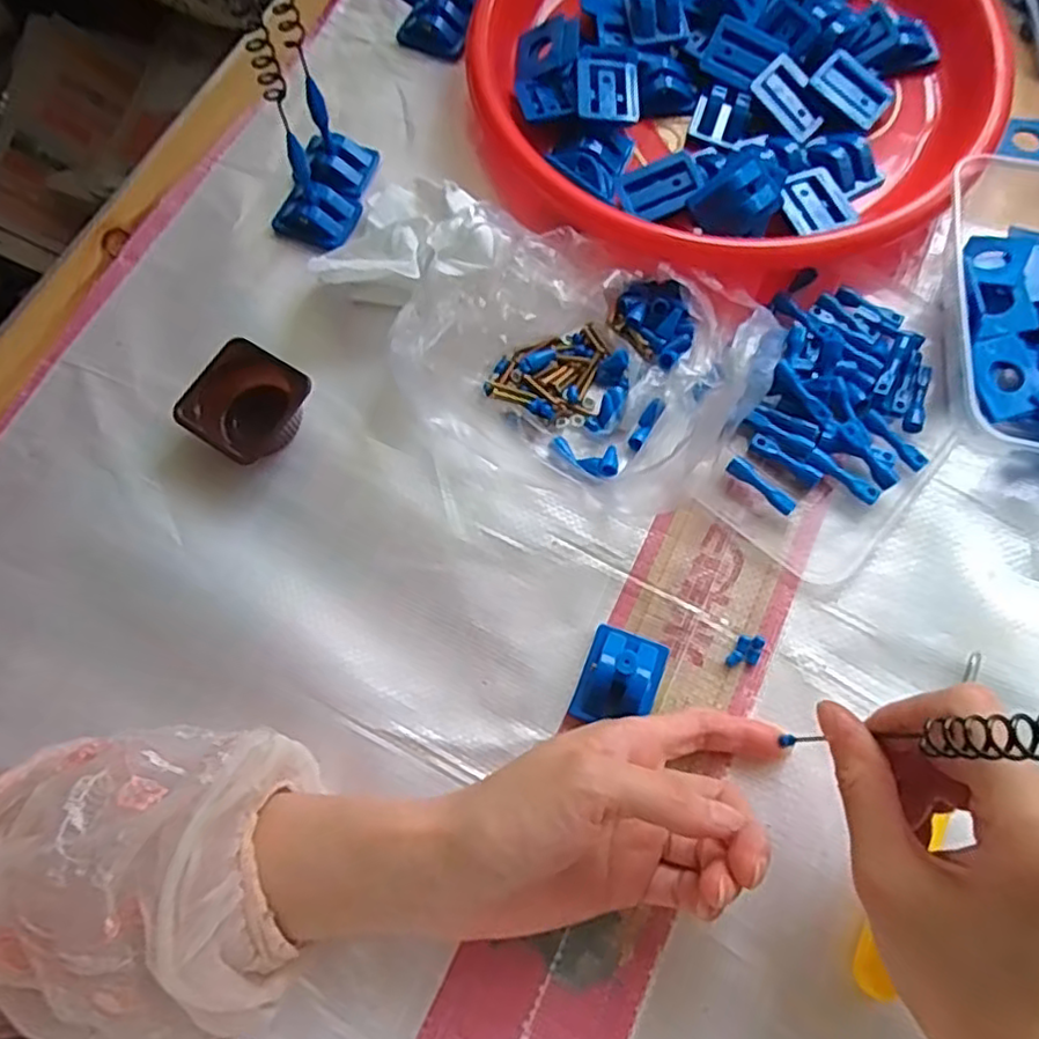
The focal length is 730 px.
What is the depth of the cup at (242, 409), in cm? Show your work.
Endpoints: (200, 372), (295, 435)
Real size ~ 5.8 cm
Apparent size = sqrt((295 - 200)**2 + (435 - 372)**2) = 114 px
Distance = focal length * real size / apparent size = 730 * 5.8 / 114 = 37.1 cm
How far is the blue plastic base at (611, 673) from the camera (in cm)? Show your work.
Endpoints: (619, 628), (584, 723)
Real size ~ 4.5 cm
Apparent size = sqrt((619 - 584)**2 + (723 - 628)**2) = 101 px
Distance = focal length * real size / apparent size = 730 * 4.5 / 101 = 32.5 cm
